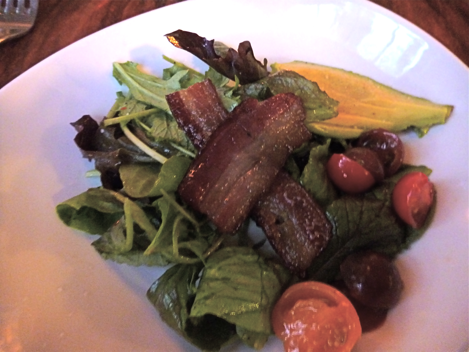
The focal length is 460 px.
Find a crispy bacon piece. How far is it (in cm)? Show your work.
Position in the image: (244, 159)
Edge pixels: (200, 211), (295, 96)
Size in pixels = √((295 - 200)² + (211 - 96)²) = 149 px
Physical size ≈ 7.9 cm
Depth = focal length × physical size / size in pixels = 460 × 7.9 / 149 = 24.4 cm
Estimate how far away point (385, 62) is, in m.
0.27
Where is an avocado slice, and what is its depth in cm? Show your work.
Position in the image: (366, 103)
Edge pixels: (272, 71), (442, 123)
Size in pixels = √((442 - 272)² + (123 - 71)²) = 178 px
Physical size ≈ 10.1 cm
Depth = focal length × physical size / size in pixels = 460 × 10.1 / 178 = 26.1 cm
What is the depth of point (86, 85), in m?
0.28
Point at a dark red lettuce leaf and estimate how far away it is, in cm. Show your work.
Position in the image: (221, 63)
Edge pixels: (166, 34), (267, 74)
Size in pixels = √((267 - 166)² + (74 - 34)²) = 109 px
Physical size ≈ 6.2 cm
Depth = focal length × physical size / size in pixels = 460 × 6.2 / 109 = 26.2 cm
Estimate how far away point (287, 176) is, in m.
0.24
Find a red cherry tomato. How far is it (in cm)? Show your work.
Position in the image: (413, 198)
Edge pixels: (412, 226), (414, 172)
Size in pixels = √((414 - 412)² + (226 - 172)²) = 54 px
Physical size ≈ 2.6 cm
Depth = focal length × physical size / size in pixels = 460 × 2.6 / 54 = 22.1 cm
